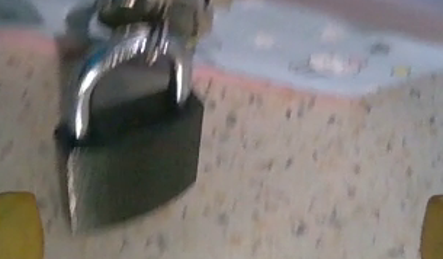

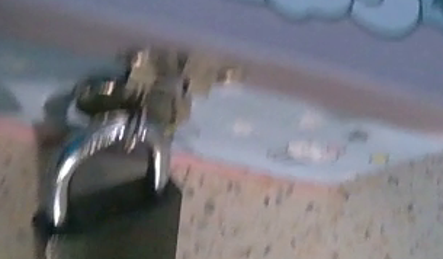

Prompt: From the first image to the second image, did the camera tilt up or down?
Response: up

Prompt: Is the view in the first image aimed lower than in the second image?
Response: yes

